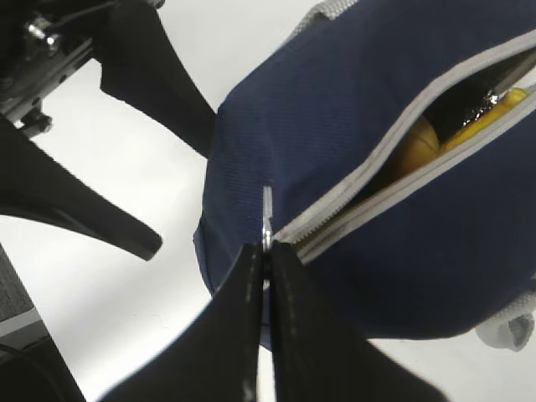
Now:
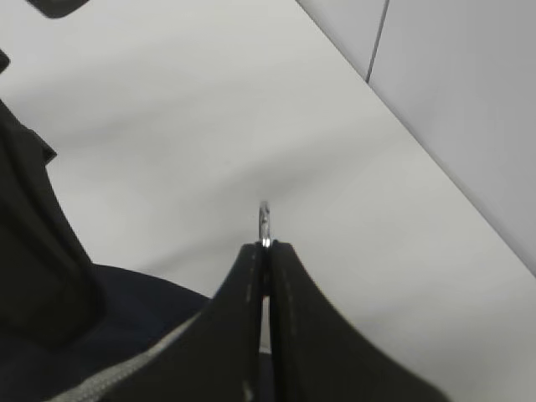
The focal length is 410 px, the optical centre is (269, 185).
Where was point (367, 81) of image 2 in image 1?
out of view
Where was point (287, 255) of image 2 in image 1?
on the gripper
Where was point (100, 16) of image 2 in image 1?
out of view
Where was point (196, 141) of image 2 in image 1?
out of view
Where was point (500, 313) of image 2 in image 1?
out of view
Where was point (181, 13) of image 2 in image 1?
out of view
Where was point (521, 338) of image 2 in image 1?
out of view
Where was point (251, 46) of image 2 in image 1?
out of view
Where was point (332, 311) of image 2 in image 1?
on the gripper
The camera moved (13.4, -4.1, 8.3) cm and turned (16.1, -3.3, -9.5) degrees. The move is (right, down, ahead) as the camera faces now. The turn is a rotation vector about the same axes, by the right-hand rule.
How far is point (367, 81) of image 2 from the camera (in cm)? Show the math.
Same point in image 1: out of view, so can't triangulate
Estimated depth: about 51.2 cm
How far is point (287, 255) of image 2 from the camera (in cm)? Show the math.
Same point in image 1: it moves with the camera, so can't triangulate
Estimated depth: about 10.7 cm
